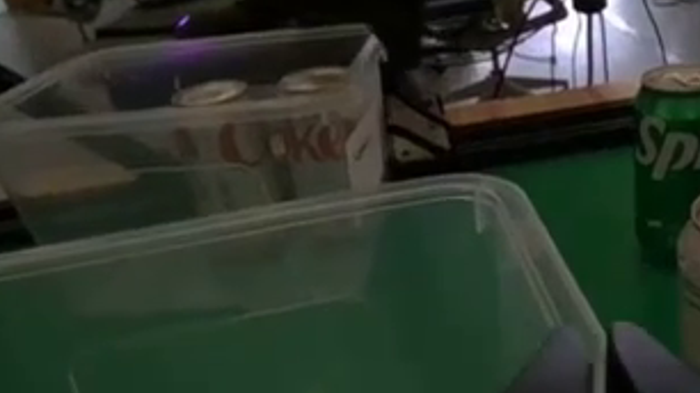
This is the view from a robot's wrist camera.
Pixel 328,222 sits 30.5 cm from the camera.
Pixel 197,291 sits 31.7 cm from the camera.
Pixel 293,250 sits 31.0 cm from the camera.
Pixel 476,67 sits 298.3 cm from the camera.
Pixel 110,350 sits 32.4 cm from the camera.
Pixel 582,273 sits 47.8 cm from the camera.
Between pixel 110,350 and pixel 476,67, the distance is 278.8 cm.
